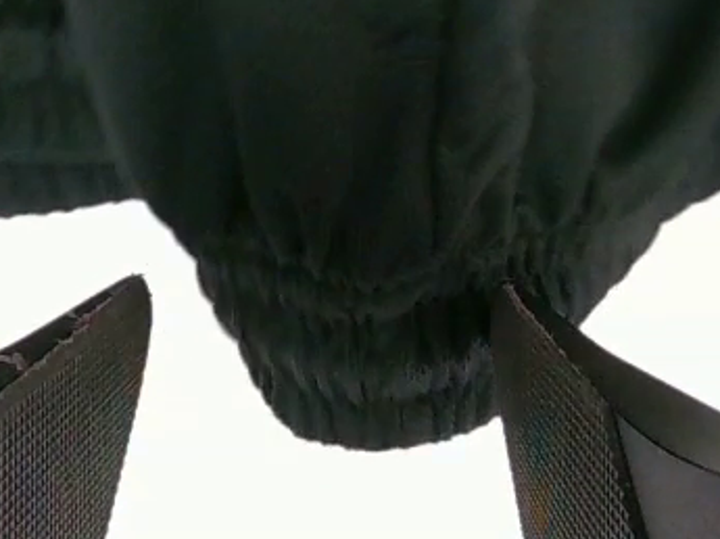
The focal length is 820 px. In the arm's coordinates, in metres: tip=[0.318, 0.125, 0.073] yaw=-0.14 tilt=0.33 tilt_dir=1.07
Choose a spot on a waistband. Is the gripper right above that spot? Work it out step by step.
Waistband: at (353, 364)
Going straight down, the gripper lands at: (318, 295)
Gap right in the picture ≈ 0.006 m
Gap up in the picture ≈ -0.012 m
Picture right, in the arm's axes = (cos(yaw), sin(yaw)) = (cos(-0.14), sin(-0.14)) = (0.990, -0.140)
Picture up, in the arm's axes = (-sin(yaw), cos(yaw)) = (0.140, 0.990)
Move = gap right * picture right + gap up * picture up = 0.006 * (0.990, -0.140) + (-0.012) * (0.140, 0.990) = (0.004, -0.013) m
Target = tip + move = (0.318, 0.125) + (0.004, -0.013) = (0.322, 0.112) m
Length of the move = sqrt(0.004^2 + (-0.013)^2) = 0.014 m
Lined up (within 0.02 m)? 0.014 < 0.02, so yes
